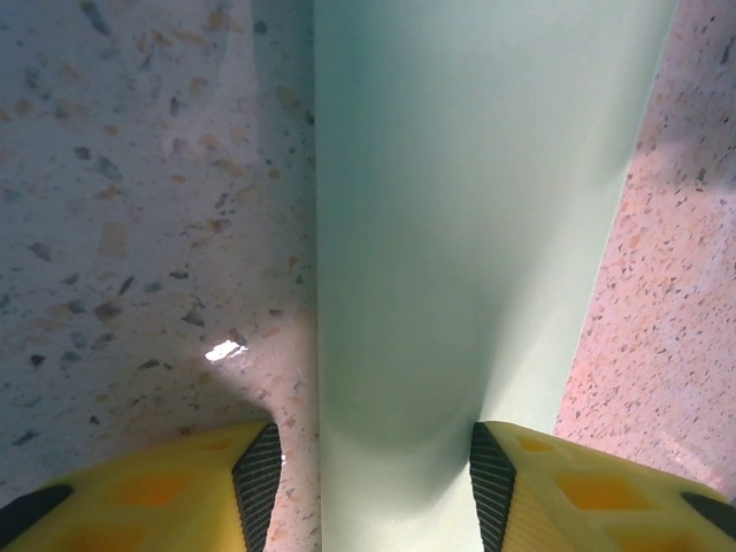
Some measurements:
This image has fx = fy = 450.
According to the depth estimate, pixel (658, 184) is 118 mm from the camera.
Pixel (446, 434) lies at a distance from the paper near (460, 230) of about 53 mm.
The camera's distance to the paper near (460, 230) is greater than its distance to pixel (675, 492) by 30 mm.
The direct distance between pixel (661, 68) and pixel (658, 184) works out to 31 mm.
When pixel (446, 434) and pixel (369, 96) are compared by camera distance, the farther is pixel (446, 434).
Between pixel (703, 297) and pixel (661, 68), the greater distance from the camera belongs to pixel (703, 297).
